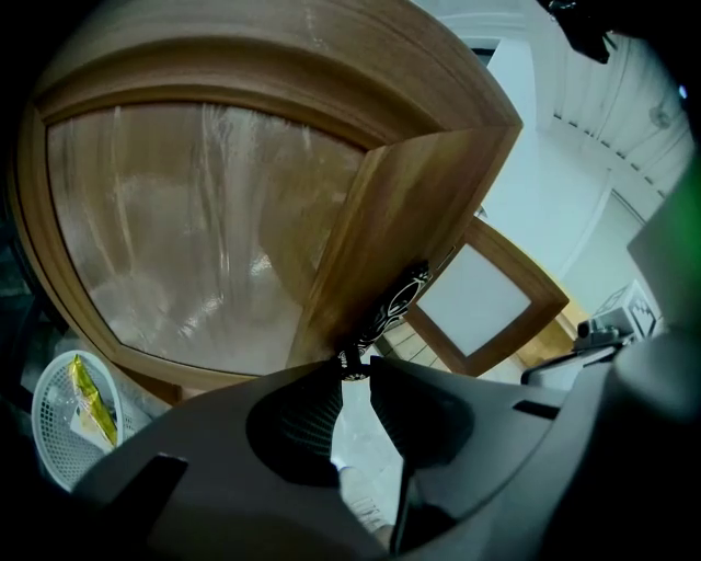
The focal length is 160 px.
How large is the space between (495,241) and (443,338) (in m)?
0.237

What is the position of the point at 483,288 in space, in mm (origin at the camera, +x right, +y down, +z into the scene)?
(261, 18, 281)

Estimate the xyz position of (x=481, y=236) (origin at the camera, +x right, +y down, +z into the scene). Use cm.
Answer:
(25.3, -8.6, 27.3)

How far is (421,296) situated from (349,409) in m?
0.490

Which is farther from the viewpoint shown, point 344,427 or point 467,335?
point 344,427

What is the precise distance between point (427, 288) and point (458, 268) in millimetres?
83

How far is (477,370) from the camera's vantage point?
28.7 centimetres

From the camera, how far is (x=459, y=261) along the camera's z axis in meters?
0.312

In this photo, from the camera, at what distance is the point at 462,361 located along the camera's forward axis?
312 millimetres

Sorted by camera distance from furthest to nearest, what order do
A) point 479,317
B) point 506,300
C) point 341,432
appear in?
1. point 341,432
2. point 479,317
3. point 506,300

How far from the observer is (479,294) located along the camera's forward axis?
0.945 feet

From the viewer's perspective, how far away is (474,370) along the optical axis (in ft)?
0.952

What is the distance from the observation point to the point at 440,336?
0.352 meters

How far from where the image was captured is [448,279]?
333mm

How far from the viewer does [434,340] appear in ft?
1.195

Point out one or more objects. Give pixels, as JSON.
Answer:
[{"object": "dark ornate handle", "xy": [395, 307]}]

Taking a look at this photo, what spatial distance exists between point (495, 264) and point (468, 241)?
0.071 metres
